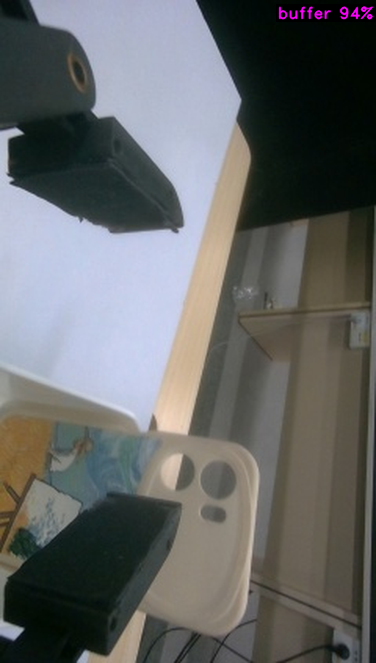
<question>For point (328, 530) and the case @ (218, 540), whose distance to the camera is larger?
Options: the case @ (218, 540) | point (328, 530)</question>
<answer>point (328, 530)</answer>
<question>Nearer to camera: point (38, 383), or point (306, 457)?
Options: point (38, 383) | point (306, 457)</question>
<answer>point (38, 383)</answer>
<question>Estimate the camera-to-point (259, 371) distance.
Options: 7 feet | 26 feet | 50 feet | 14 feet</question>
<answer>7 feet</answer>
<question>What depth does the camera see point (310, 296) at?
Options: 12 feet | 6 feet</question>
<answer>6 feet</answer>
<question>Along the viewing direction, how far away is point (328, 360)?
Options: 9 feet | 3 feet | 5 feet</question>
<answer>5 feet</answer>
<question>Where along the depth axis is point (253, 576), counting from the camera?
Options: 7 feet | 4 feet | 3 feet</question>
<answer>4 feet</answer>
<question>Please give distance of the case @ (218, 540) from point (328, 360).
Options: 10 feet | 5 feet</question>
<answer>5 feet</answer>
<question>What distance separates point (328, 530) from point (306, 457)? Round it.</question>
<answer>1 foot.</answer>
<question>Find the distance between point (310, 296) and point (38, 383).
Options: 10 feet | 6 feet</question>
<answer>6 feet</answer>
